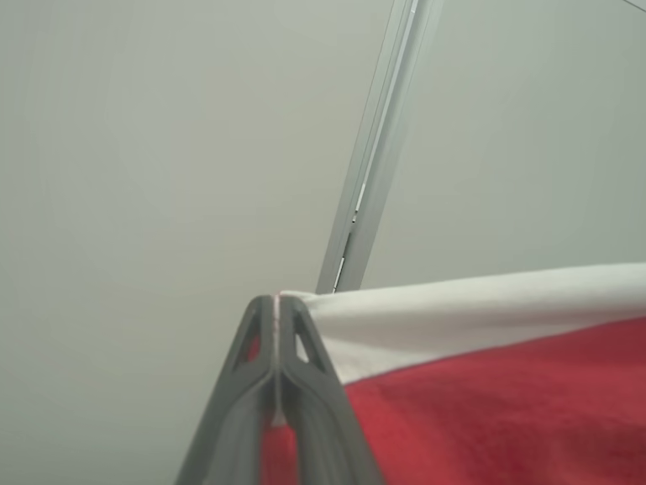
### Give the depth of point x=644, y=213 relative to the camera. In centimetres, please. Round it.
approximately 80 cm

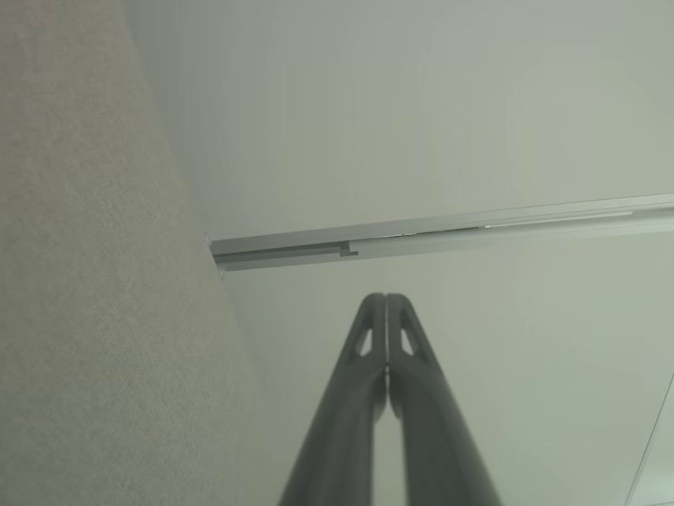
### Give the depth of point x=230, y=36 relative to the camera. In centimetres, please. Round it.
approximately 57 cm

